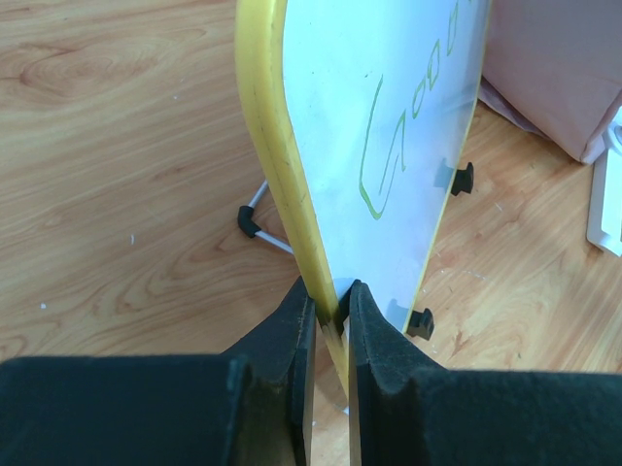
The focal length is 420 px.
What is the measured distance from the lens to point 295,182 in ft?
0.293

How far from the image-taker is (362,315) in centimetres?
10.5

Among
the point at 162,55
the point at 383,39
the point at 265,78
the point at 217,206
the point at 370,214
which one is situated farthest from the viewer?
the point at 162,55

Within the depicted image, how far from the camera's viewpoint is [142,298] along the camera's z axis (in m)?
0.276

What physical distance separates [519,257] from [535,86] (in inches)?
7.02

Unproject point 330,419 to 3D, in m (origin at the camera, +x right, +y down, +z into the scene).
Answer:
(0.014, 0.129, 0.286)

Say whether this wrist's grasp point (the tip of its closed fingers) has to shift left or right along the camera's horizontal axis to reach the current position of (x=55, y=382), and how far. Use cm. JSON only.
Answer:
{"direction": "left", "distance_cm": 2.8}

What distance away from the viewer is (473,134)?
18.01 inches

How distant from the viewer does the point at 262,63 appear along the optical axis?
0.234 feet

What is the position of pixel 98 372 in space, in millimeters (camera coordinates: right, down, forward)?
(-17, 11, 35)

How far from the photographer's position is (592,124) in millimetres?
401

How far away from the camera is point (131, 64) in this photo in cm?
33.9

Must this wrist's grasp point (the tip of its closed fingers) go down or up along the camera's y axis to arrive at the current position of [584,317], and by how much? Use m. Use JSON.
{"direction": "down", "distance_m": 0.067}

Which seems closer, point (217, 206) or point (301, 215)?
point (301, 215)

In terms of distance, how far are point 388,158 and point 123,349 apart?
20.5 cm

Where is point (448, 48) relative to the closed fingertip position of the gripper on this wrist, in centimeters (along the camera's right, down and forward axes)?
(6.4, -11.6, 6.5)

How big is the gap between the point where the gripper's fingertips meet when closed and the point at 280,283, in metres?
0.166

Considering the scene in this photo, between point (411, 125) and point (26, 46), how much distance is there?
0.982 feet

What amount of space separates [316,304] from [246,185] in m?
0.221

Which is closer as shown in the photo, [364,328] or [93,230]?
[364,328]

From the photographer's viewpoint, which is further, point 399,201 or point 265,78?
point 399,201

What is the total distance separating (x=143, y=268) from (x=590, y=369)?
40.7 cm

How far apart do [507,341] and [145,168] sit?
0.333m

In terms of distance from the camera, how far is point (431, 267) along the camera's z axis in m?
0.366

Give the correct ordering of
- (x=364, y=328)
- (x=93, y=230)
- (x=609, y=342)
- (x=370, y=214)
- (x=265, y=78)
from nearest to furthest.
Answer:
(x=265, y=78)
(x=364, y=328)
(x=370, y=214)
(x=93, y=230)
(x=609, y=342)

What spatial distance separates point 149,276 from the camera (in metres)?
0.282

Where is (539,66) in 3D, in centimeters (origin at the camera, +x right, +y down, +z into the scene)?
(22.6, -16.4, 40.0)
